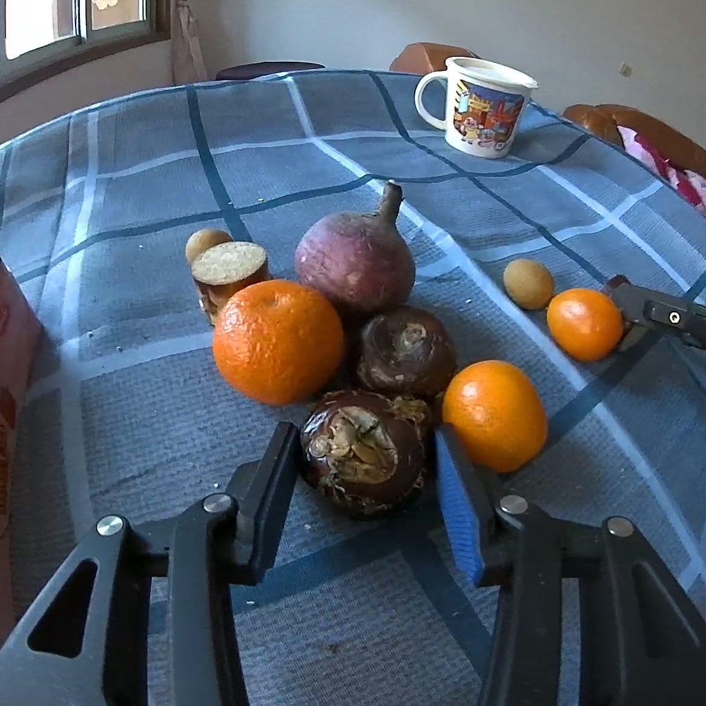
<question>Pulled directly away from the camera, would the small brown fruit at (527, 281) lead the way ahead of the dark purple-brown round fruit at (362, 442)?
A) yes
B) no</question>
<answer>A) yes</answer>
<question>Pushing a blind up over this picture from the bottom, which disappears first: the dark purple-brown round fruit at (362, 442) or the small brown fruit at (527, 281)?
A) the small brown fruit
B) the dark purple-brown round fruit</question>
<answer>B) the dark purple-brown round fruit</answer>
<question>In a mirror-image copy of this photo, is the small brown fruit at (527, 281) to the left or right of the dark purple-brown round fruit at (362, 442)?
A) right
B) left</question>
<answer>B) left</answer>
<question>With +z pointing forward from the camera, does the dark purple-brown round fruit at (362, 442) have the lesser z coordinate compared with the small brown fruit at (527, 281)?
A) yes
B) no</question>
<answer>A) yes</answer>
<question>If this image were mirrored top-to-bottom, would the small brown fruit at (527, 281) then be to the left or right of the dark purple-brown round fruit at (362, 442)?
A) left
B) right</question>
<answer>B) right</answer>
